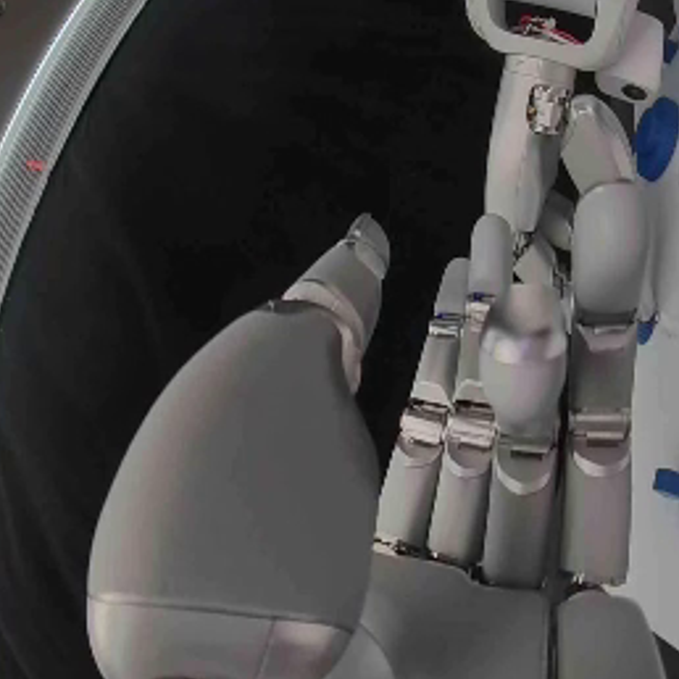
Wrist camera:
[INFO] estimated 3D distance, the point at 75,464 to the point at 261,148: 73.6 cm
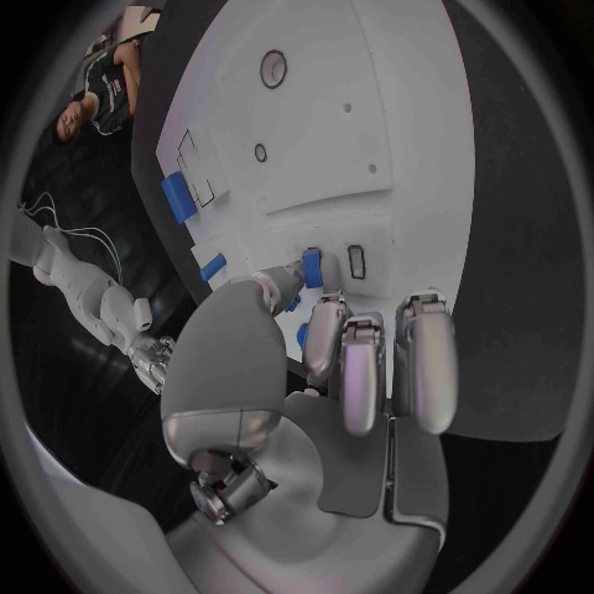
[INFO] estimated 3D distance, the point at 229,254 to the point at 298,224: 11.6 cm
